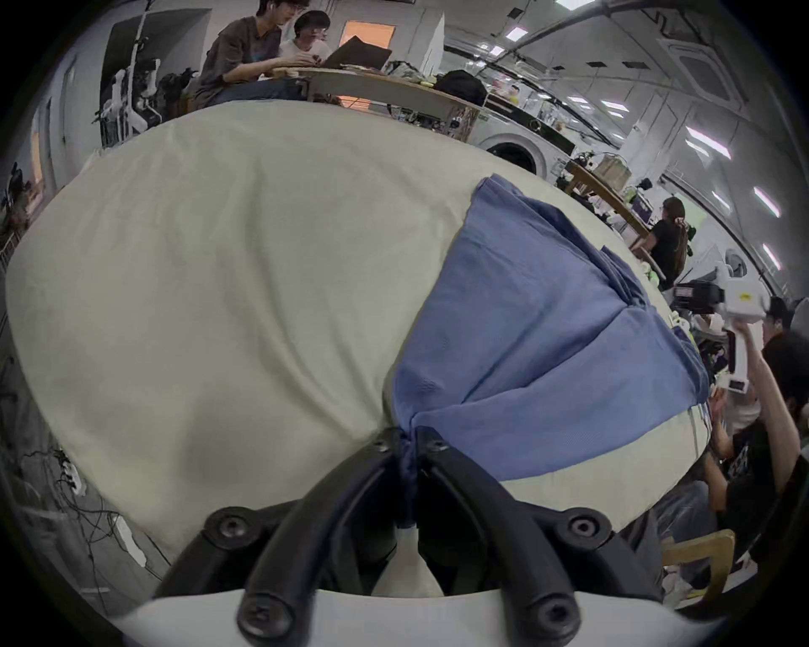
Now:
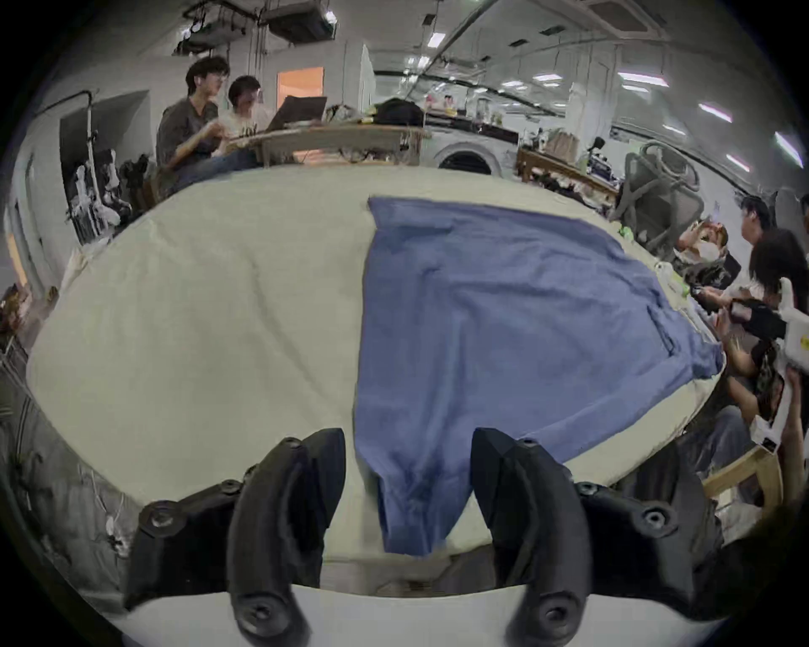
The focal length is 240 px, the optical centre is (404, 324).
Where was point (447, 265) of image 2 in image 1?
[487, 241]
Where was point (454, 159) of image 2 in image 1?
[503, 148]
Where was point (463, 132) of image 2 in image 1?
[520, 126]
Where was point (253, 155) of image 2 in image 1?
[299, 89]
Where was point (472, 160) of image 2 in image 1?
[520, 155]
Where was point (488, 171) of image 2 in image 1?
[533, 171]
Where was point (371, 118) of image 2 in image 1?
[430, 83]
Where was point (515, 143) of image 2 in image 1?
[568, 154]
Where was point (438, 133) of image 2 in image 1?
[495, 118]
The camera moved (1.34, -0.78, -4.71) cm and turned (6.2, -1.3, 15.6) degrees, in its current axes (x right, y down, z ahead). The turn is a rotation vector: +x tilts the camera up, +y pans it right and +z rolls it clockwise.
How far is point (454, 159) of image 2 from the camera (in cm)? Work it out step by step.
Match in image 1: (503, 148)
Lens distortion: too large to triangulate
Estimated depth ≈ 114.8 cm
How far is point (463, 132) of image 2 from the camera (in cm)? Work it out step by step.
Match in image 1: (520, 126)
Lens distortion: too large to triangulate
Estimated depth ≈ 101.3 cm
